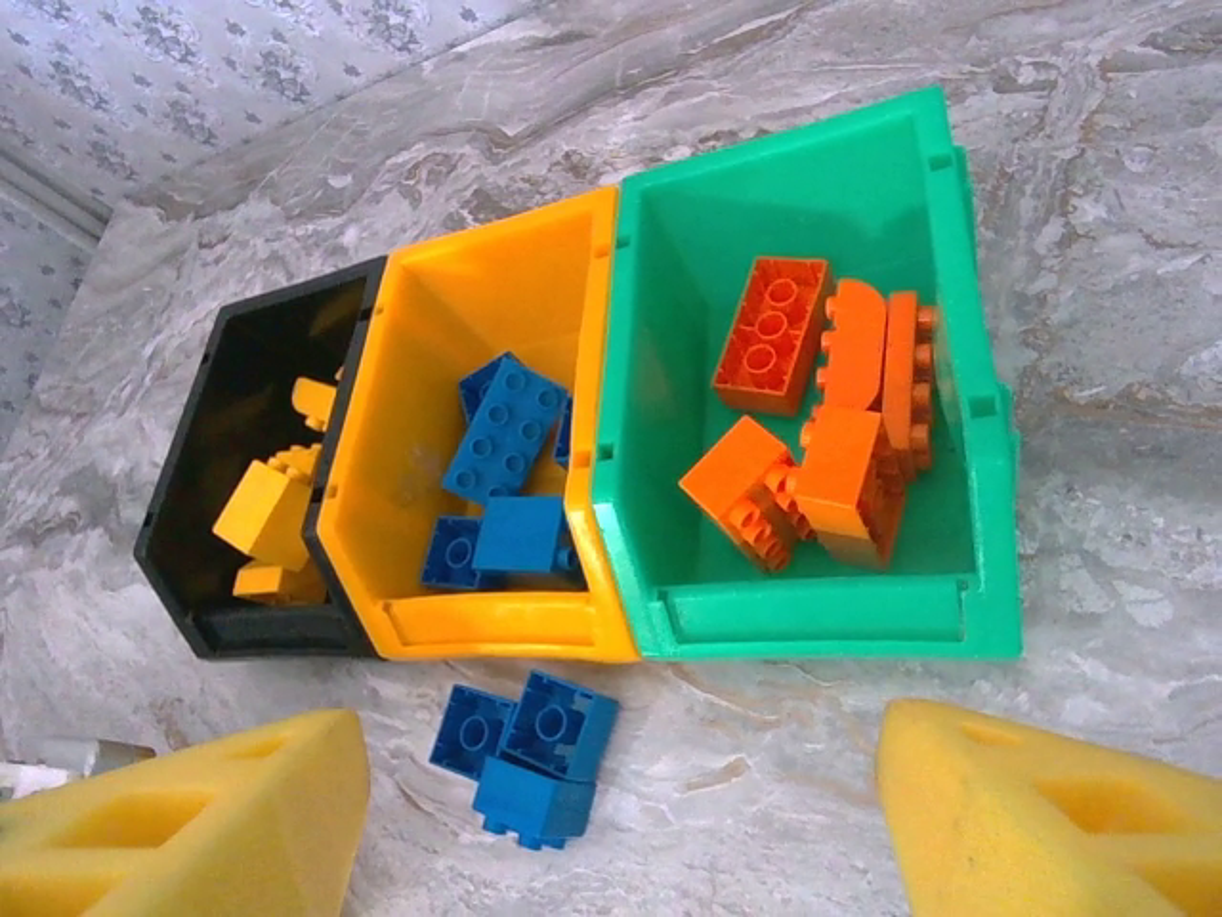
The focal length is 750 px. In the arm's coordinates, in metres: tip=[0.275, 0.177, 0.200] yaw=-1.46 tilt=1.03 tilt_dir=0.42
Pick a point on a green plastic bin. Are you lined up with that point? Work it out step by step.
Green plastic bin: pixel (821, 621)
Where the gripper would land if lowered vertically: (890, 820)
Gap right in the image ~ -0.003 m
Gap up in the image ~ 0.055 m
Image right, in the arm's axes = (cos(yaw), sin(yaw)) = (cos(-1.46), sin(-1.46)) = (0.111, -0.994)
Image up, in the arm's axes = (-sin(yaw), cos(yaw)) = (0.994, 0.111)
Move = gap right * image right + gap up * image up = -0.003 * (0.111, -0.994) + 0.055 * (0.994, 0.111) = (0.054, 0.009) m
New position = tip + move = (0.275, 0.177) + (0.054, 0.009) = (0.329, 0.186) m
Length of the move = sqrt(0.054**2 + 0.009**2) = 0.055 m
Lined up (within 0.02 m)? 0.055 >= 0.02, so no
